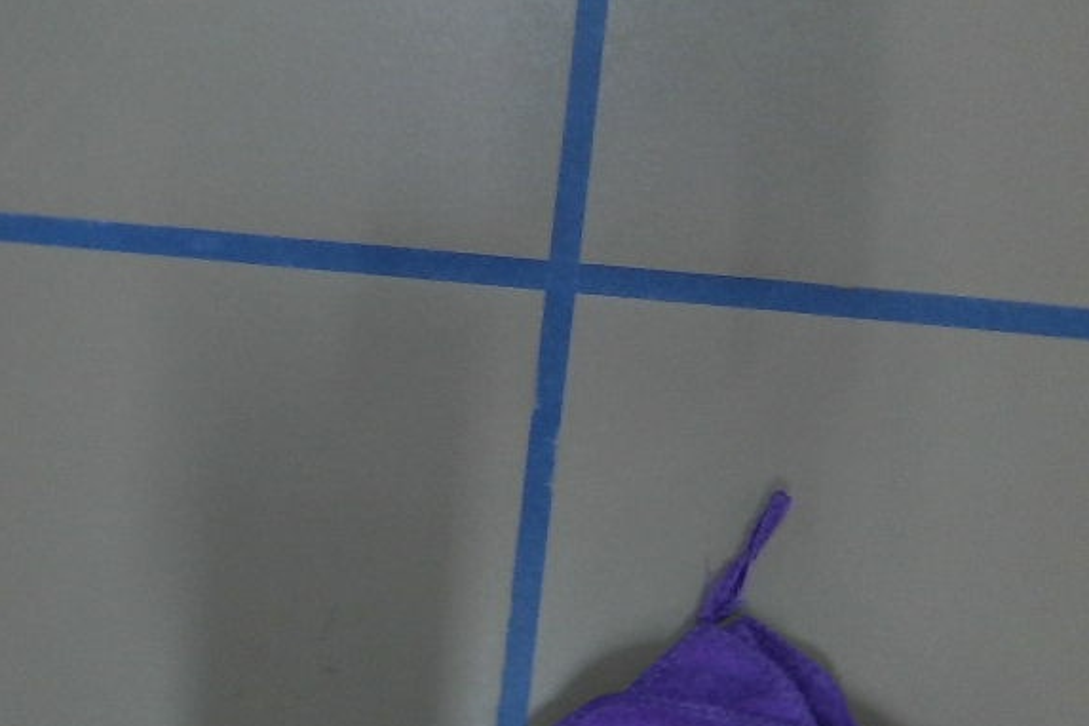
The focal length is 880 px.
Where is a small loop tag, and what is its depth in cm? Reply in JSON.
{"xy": [721, 603], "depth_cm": 28.5}
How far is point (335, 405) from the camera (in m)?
0.29
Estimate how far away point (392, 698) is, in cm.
29.4
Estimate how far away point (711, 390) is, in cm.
28.6
